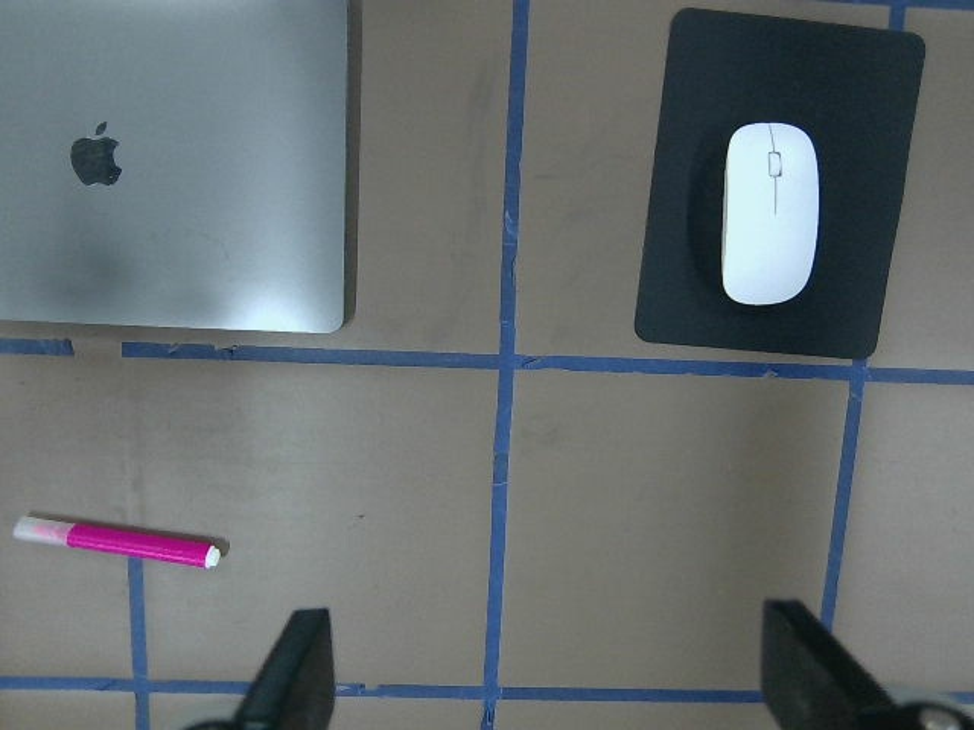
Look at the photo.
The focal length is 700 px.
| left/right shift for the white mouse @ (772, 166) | 15.9cm to the right |
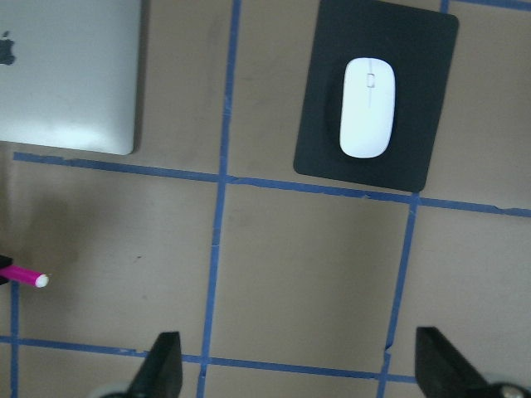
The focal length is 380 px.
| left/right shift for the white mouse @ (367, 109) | 9.9cm to the right |
